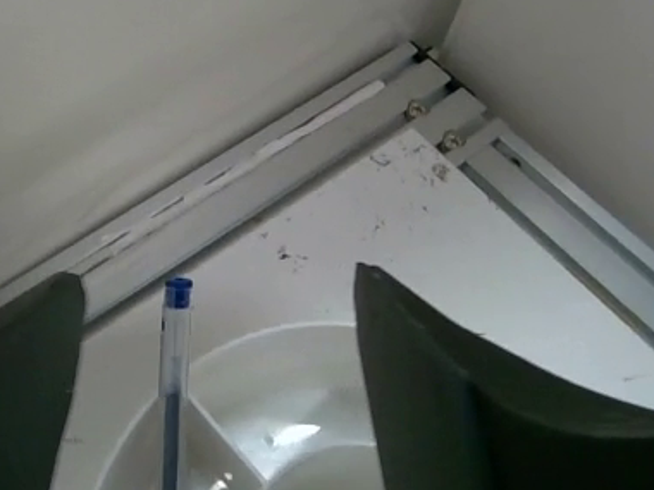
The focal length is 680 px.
Along the viewing direction, how far away is the blue pen located at column 172, row 451? -> about 0.196 meters
What is the depth value of the round white divided cup located at column 291, row 365? -> about 0.219 meters
Depth reading at point column 386, row 394? -> about 0.125 meters
Which one is closer up, point column 112, row 55 or point column 222, row 79? -> point column 112, row 55
